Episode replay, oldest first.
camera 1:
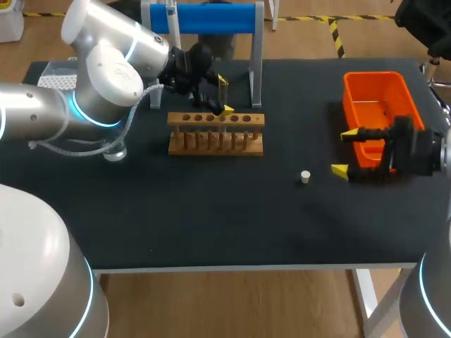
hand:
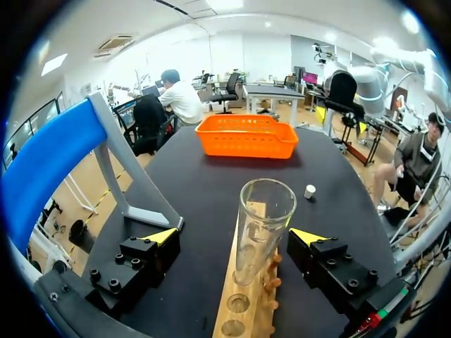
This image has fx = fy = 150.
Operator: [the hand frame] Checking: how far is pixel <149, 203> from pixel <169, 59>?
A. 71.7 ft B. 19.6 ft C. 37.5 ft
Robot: B
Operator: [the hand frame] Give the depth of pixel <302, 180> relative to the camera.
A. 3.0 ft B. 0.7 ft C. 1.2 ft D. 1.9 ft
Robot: C
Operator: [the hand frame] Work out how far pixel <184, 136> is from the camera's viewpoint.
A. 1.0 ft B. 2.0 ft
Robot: B
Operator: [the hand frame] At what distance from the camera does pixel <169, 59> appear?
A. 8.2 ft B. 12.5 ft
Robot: B
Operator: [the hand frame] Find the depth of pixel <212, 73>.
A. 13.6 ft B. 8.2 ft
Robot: A
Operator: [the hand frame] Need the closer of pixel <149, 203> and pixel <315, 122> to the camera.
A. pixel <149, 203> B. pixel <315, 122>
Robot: A
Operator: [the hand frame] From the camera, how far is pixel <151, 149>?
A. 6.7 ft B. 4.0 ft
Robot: B
